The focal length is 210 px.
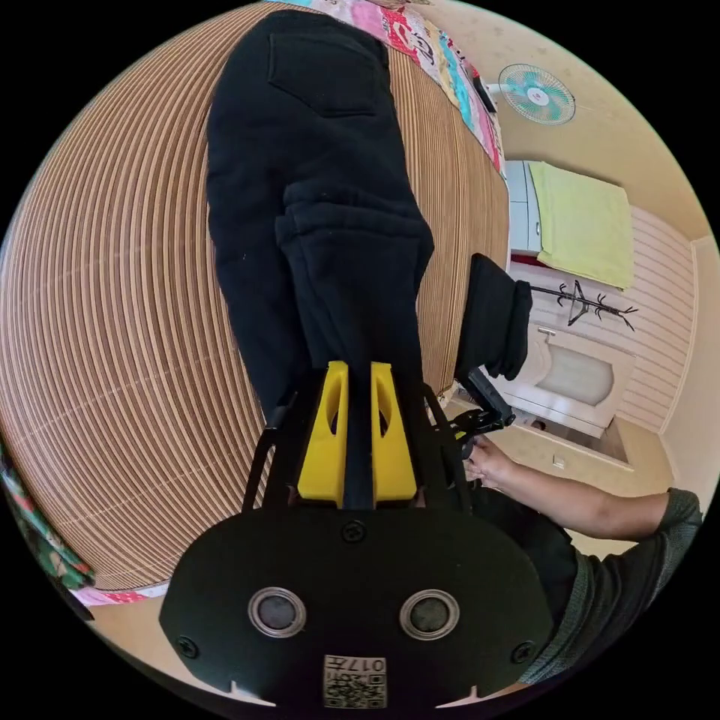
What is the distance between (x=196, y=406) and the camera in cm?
14.4

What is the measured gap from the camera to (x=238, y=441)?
181 mm

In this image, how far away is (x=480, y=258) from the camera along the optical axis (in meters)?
0.443

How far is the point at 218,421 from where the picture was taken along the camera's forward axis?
0.162m

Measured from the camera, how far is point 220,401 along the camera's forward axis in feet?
0.522

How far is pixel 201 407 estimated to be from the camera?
5.78 inches

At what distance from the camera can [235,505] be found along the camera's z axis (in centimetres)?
19.4
